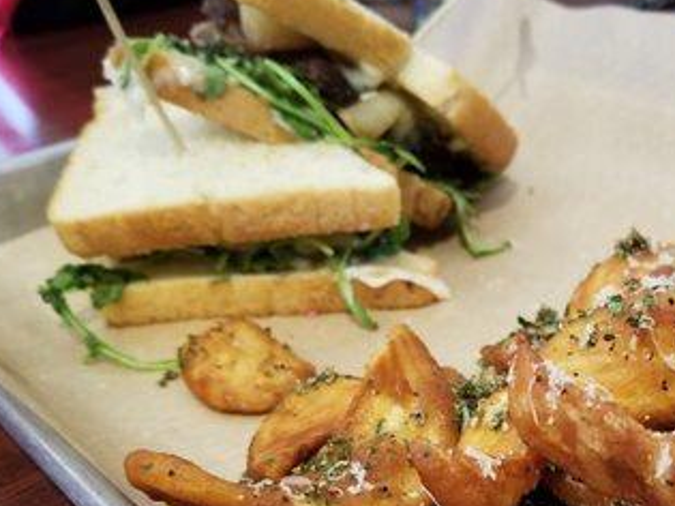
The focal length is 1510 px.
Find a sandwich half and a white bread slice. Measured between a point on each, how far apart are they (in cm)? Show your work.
Sandwich half: pixel (228, 221), depth: about 47.6 cm
White bread slice: pixel (206, 187), depth: about 47.6 cm
Gap in the image plane: about 1.3 cm
Depth gap = 47.6 - 47.6 = 0.0 cm
Straight-line distance = sqrt(gap in the image plane^2 + depth gap^2) = sqrt(1.3^2 + 0.0^2) = 1.3 cm
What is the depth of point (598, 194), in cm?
52.6
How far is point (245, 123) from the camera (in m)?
0.49
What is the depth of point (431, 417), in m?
0.36
